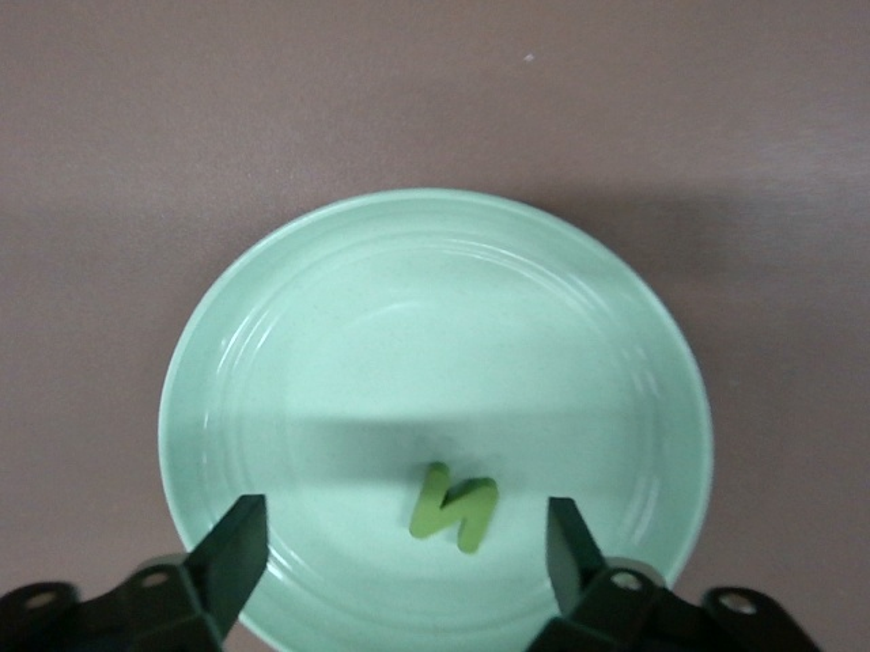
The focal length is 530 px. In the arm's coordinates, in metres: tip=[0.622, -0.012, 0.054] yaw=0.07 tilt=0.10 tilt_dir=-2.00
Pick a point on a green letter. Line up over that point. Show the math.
Green letter: at (469, 503)
Where the gripper would land: (419, 463)
Error right in the picture ≈ 0.020 m
Error up in the picture ≈ -0.013 m
Picture right, in the arm's axes = (cos(yaw), sin(yaw)) = (cos(0.07), sin(0.07)) = (0.998, 0.070)
Picture up, in the arm's axes = (-sin(yaw), cos(yaw)) = (-0.070, 0.998)
Move = error right * picture right + error up * picture up = 0.020 * (0.998, 0.070) + (-0.013) * (-0.070, 0.998) = (0.021, -0.012) m
New position = tip + move = (0.622, -0.012) + (0.021, -0.012) = (0.643, -0.024) m
Length of the move = sqrt(0.021^2 + (-0.012)^2) = 0.024 m
Lined up to begin with (within 0.02 m)? 0.024 >= 0.02, so no
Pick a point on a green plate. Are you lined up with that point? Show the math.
Green plate: at (403, 332)
Where the gripper would land: (419, 463)
Error right in the picture ≈ -0.004 m
Error up in the picture ≈ 0.054 m
Picture right, in the arm's axes = (cos(yaw), sin(yaw)) = (cos(0.07), sin(0.07)) = (0.998, 0.070)
Picture up, in the arm's axes = (-sin(yaw), cos(yaw)) = (-0.070, 0.998)
Move = error right * picture right + error up * picture up = -0.004 * (0.998, 0.070) + 0.054 * (-0.070, 0.998) = (-0.008, 0.054) m
New position = tip + move = (0.622, -0.012) + (-0.008, 0.054) = (0.614, 0.042) m
Length of the move = sqrt((-0.008)^2 + 0.054^2) = 0.055 m
Lined up (within 0.02 m)? 0.055 >= 0.02, so no
